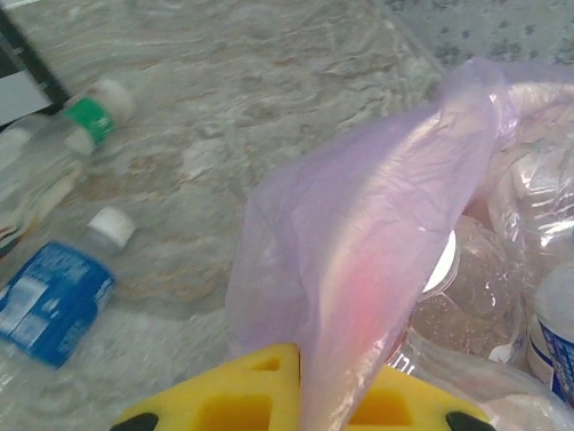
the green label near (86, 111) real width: 2 cm
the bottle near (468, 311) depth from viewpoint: 17 cm
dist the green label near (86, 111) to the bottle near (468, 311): 33 cm
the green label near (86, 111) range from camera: 36 cm
